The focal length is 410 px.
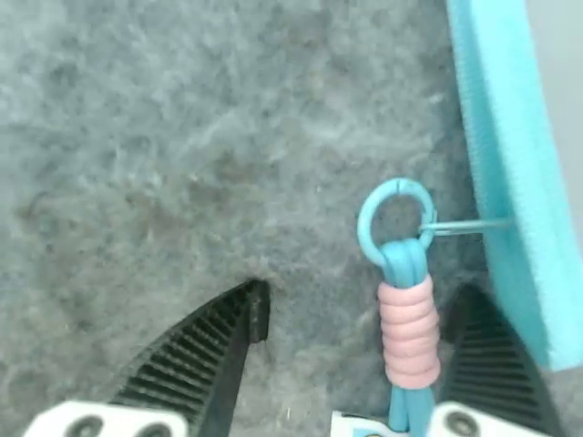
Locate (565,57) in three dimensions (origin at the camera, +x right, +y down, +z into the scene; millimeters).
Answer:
(74, -45, 115)

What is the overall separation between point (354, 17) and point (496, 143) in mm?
51

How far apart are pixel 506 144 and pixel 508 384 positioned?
59 millimetres

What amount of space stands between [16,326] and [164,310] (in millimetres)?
48

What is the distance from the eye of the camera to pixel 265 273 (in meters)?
0.13

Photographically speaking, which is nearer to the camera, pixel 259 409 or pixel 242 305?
pixel 242 305

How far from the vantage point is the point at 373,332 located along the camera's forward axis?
137 mm

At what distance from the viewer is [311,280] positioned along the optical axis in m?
0.13

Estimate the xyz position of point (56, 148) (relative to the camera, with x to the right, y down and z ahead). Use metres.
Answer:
(-0.070, -0.020, 0.119)

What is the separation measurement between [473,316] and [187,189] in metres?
0.09

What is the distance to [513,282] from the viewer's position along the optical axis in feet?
0.39

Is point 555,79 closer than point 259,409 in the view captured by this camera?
Yes

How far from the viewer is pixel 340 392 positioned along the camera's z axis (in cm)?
14.3

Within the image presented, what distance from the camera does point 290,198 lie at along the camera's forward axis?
0.12 meters

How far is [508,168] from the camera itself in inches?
4.26

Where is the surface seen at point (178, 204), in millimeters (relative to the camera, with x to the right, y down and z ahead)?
(-37, -5, 125)

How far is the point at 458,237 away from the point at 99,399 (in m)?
0.11

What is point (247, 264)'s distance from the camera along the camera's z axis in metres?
0.13

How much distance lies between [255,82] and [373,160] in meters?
0.04

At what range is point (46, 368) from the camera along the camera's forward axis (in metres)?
0.14
